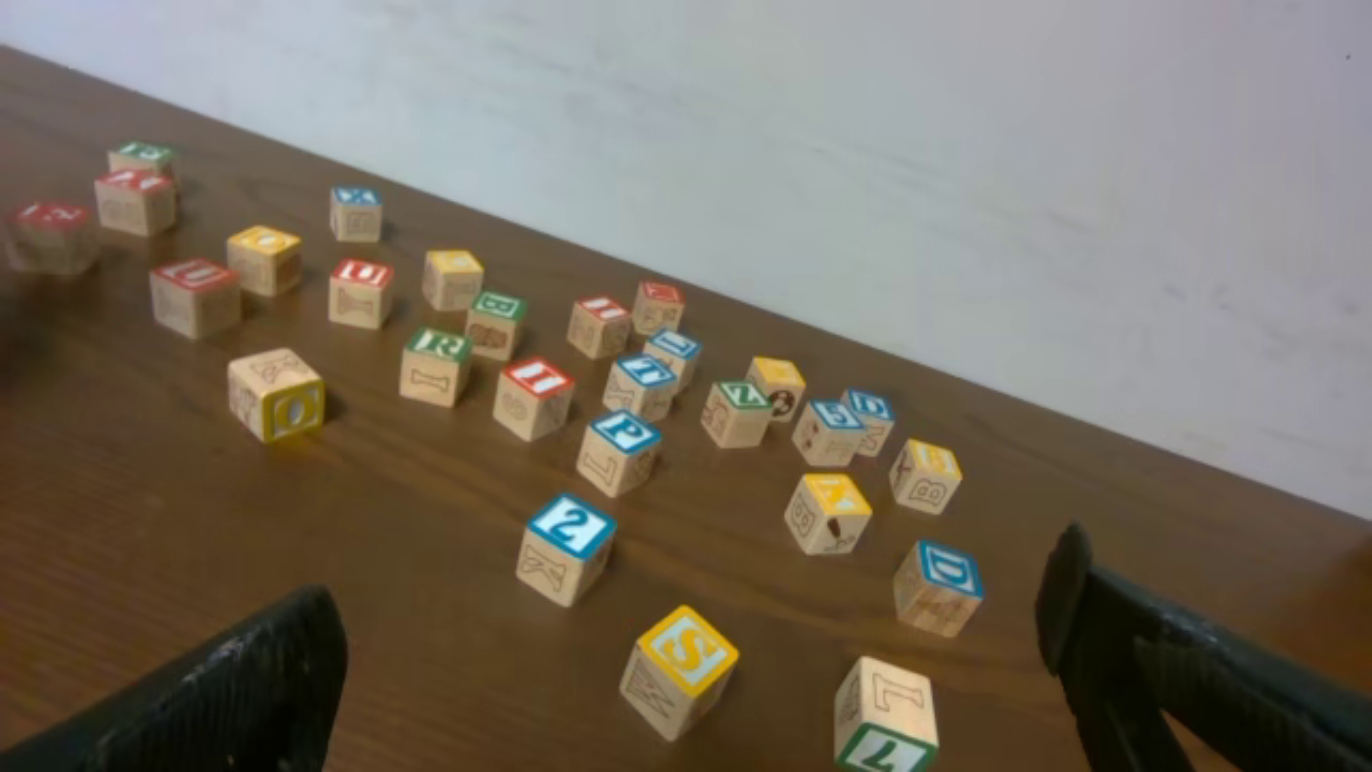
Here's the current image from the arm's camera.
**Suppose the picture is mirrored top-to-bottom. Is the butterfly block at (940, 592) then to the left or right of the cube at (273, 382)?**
right

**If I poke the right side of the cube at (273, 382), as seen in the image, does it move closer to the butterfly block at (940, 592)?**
no

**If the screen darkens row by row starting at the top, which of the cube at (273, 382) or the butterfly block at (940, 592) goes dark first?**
the cube

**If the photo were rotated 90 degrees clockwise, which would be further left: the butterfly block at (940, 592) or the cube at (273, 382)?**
the butterfly block

